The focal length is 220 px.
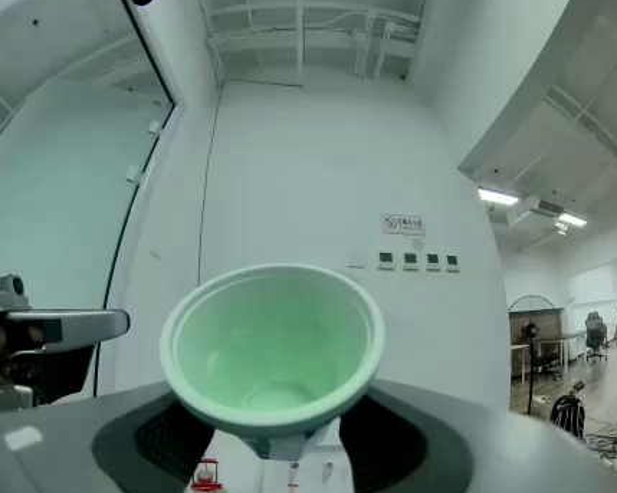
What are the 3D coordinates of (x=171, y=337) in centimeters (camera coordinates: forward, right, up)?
(5.4, -4.1, -2.7)

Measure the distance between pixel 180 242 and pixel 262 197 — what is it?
1.668ft

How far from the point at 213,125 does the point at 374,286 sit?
1.50 metres

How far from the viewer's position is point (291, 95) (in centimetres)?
156.3

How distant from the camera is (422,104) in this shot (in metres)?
1.68

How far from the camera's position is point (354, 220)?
1.16 metres

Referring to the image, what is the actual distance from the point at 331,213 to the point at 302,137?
60.3 centimetres

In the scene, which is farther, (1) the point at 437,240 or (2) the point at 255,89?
(2) the point at 255,89

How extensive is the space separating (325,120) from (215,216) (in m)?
1.04

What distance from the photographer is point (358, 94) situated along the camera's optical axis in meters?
1.64

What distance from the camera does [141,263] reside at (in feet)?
2.69

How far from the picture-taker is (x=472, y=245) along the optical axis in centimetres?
117.6

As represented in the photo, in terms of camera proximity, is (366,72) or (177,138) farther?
(366,72)

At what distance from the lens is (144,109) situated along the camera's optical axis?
926 mm

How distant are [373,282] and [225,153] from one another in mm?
1168

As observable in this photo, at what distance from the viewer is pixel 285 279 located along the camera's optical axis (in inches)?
3.32

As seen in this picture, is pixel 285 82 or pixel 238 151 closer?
pixel 238 151

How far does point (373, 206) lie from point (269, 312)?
47.48 inches

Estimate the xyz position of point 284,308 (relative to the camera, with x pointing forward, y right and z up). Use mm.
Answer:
(86, -10, -25)

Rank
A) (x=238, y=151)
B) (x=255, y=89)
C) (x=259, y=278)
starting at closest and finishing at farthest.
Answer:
(x=259, y=278) → (x=238, y=151) → (x=255, y=89)

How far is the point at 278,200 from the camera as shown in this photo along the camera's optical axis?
116.8 centimetres

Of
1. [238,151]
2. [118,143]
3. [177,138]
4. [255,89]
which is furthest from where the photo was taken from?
[255,89]

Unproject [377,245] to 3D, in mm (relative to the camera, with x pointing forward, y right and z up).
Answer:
(1114, 356, 10)
